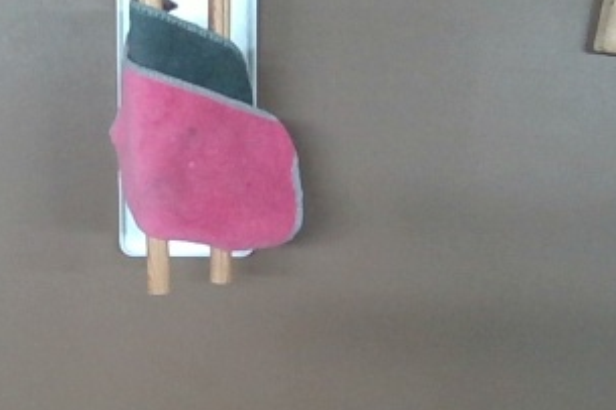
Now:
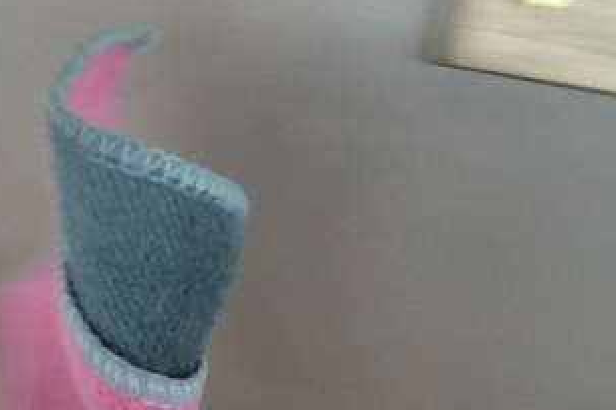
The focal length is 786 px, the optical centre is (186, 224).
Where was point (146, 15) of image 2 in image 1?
[404, 28]
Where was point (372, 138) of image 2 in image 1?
[551, 102]
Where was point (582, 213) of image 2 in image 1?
out of view
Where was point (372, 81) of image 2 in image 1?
[550, 65]
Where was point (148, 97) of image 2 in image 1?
[405, 78]
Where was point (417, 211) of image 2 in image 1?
[585, 151]
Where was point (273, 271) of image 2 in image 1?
[486, 191]
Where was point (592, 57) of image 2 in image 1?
out of view
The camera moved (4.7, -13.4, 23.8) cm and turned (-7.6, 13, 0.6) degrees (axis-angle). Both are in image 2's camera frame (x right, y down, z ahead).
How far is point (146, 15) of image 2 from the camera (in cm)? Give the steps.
Same point in image 1: (404, 28)
Lens distortion: small
With the camera's turn undone = (404, 28) rotated by (7.6, -13, -0.6) degrees = (223, -80)
Parallax in y = -80 − 15 = -95 px
Pixels from centre = -80 − 224 = -304 px
Depth = (focal length × move down − pixels from centre × move ahead) ÷ parallax = (786 × (-13.4) − (-304) × 23.8) ÷ (-95) = (-10532.4 − (-7235.2)) ÷ (-95) = -3297.2 ÷ (-95) = 34.7 cm
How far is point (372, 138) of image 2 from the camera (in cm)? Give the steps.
Same point in image 1: (551, 102)
Lens distortion: small
With the camera's turn undone = (551, 102) rotated by (7.6, -13, -0.6) degrees = (357, 3)
Parallax in y = 3 − 138 = -135 px
Pixels from centre = 3 − 224 = -221 px
Depth = (focal length × move down − pixels from centre × move ahead) ÷ parallax = (786 × (-13.4) − (-221) × 23.8) ÷ (-135) = (-10532.4 − (-5259.8)) ÷ (-135) = -5272.6 ÷ (-135) = 39.1 cm
